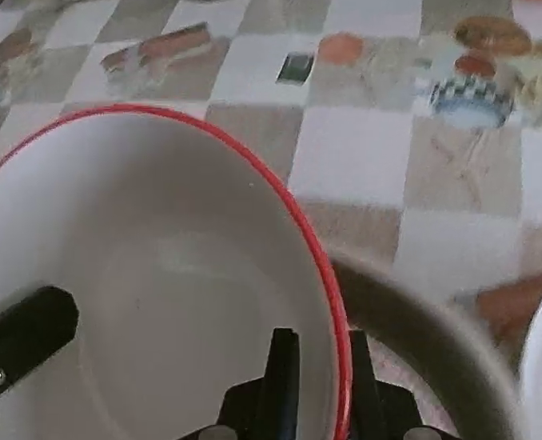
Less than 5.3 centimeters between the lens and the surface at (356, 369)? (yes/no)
No.
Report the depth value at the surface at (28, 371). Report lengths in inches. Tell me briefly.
The estimated depth of the surface at (28, 371) from the camera is 4.8 inches.
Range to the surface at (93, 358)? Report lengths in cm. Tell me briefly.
From the lens, the surface at (93, 358) is about 15.1 centimeters away.
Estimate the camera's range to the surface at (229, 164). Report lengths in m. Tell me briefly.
The camera sees the surface at (229, 164) at a depth of 0.112 meters.
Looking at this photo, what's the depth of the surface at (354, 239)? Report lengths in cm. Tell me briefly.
Looking through the camera, the surface at (354, 239) is about 26.4 centimeters away.
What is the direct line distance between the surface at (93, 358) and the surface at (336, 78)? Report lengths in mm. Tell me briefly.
Measured in 3D, the distance from the surface at (93, 358) to the surface at (336, 78) is 231 millimeters.
